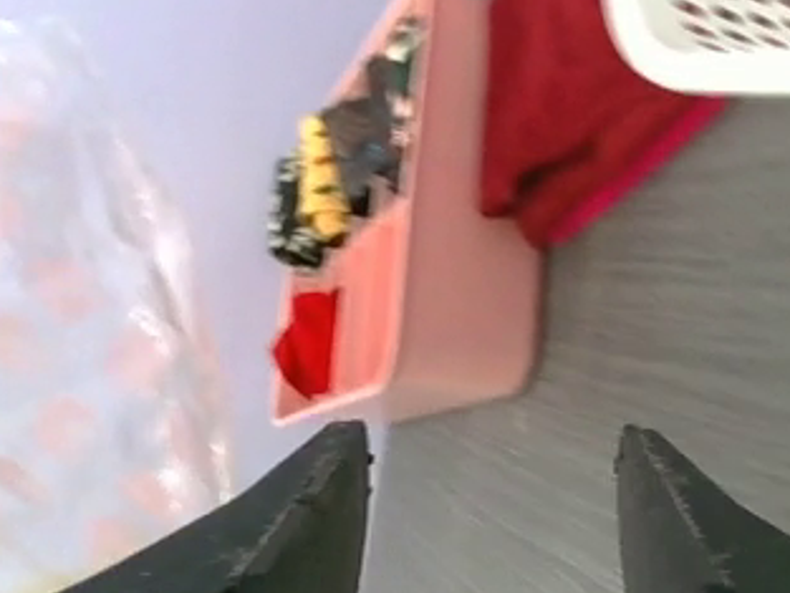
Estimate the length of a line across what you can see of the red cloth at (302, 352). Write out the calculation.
True size ≈ 7.1 cm
Edges: (299, 391), (309, 293)
Size in the image = √((309 - 299)² + (391 - 293)²) = 99 px
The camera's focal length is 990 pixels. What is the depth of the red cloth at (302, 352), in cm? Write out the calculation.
Depth = focal length × true size / size in the image = 990 × 7.1 / 99 = 71.0 cm
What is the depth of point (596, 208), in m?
0.479
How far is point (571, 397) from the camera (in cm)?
48.5
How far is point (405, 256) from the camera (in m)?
0.492
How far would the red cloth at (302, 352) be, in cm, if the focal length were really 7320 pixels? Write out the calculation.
Depth = focal length × true size / size in the image = 7320 × 7.1 / 99 = 525.0 cm
